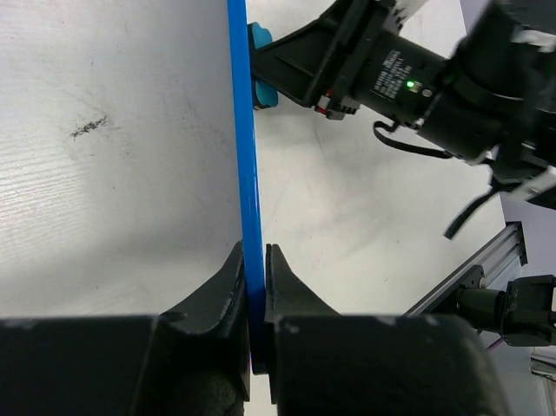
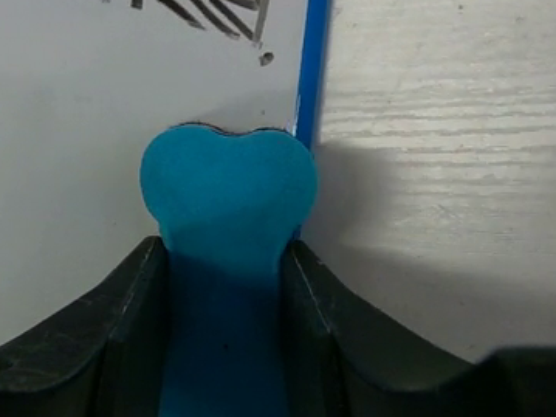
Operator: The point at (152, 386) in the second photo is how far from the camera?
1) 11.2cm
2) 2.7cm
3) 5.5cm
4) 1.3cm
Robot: 1
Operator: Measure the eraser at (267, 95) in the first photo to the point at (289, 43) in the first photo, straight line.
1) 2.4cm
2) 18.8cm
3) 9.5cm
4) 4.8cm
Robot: 4
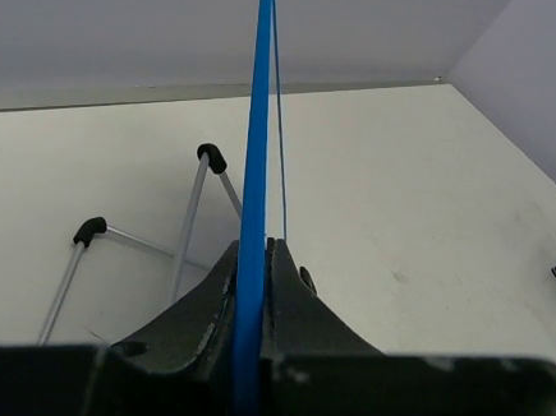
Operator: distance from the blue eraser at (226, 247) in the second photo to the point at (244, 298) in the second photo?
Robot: 1.2cm
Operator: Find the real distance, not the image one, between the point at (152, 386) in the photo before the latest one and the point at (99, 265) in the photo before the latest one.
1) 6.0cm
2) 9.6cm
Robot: 2
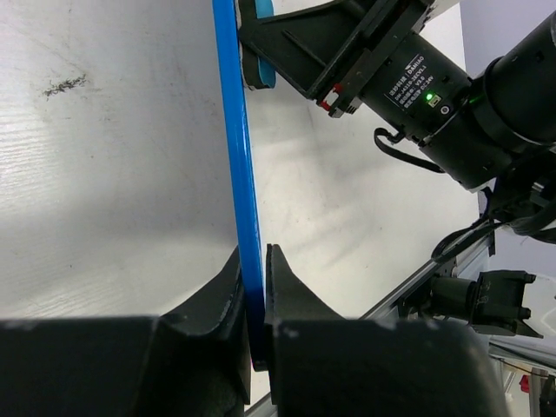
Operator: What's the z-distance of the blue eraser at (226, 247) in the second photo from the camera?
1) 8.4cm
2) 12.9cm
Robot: 2
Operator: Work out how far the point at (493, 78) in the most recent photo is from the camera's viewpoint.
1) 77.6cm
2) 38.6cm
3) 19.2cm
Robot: 3
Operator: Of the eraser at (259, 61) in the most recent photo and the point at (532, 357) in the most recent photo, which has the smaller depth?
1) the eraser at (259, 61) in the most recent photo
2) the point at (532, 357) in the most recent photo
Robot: 1
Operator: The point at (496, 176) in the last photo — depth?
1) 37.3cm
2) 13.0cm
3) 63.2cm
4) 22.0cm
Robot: 4
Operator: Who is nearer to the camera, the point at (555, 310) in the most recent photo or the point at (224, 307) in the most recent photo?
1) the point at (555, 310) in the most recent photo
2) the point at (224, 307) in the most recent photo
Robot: 2
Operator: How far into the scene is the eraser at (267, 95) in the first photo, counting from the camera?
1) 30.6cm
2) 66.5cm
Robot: 1
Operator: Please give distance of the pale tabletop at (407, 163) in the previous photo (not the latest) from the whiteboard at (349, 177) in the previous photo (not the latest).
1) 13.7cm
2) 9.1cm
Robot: 1
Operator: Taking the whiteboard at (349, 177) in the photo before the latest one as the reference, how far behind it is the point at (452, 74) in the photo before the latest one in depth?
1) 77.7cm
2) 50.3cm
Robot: 2
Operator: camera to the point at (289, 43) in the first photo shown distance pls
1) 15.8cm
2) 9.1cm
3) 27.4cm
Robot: 3
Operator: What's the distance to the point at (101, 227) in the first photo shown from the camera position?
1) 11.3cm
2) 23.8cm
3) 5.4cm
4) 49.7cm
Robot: 2
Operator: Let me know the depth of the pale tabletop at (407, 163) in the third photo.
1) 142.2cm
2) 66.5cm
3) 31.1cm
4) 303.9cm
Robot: 2
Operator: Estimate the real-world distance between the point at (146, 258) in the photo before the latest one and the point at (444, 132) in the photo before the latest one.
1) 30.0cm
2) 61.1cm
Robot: 2
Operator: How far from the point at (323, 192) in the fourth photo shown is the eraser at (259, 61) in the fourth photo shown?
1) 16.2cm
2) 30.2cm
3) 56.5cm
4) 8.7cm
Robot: 1
